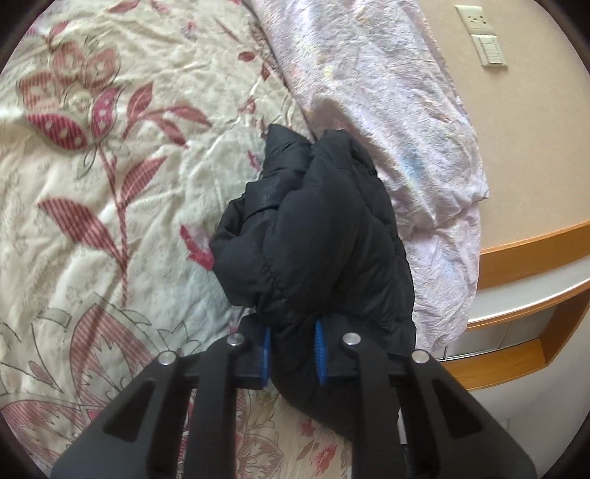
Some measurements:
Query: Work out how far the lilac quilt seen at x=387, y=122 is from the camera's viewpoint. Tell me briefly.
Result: Looks like 286 millimetres.
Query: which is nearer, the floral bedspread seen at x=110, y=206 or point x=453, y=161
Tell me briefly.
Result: The floral bedspread seen at x=110, y=206.
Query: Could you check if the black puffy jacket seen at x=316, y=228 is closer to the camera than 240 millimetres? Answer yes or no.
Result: yes
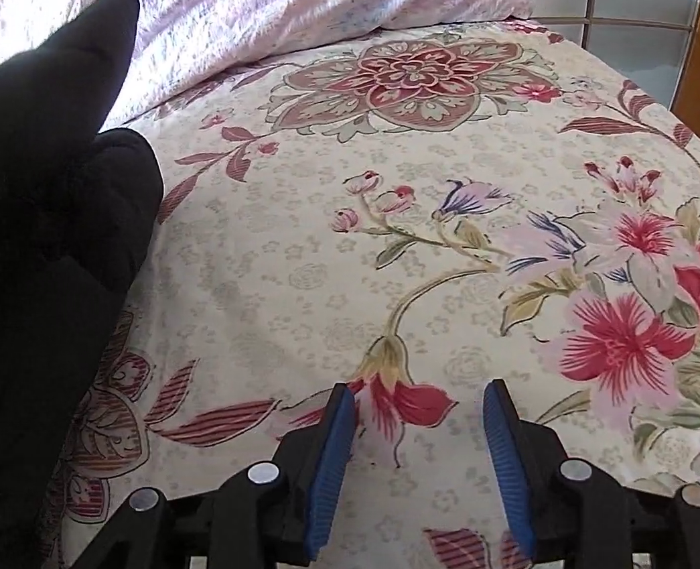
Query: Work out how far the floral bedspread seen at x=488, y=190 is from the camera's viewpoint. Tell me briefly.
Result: Looks like 175 millimetres.
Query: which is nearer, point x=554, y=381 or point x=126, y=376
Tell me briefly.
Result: Point x=554, y=381.
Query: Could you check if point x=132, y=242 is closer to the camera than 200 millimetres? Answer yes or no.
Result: yes
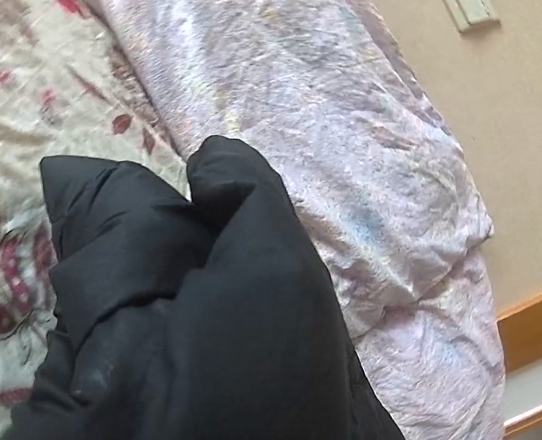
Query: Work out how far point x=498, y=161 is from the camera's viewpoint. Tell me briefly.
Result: Looks like 588 millimetres.
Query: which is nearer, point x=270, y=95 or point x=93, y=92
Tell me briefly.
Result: Point x=93, y=92.
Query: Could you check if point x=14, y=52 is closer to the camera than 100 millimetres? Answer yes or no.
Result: no
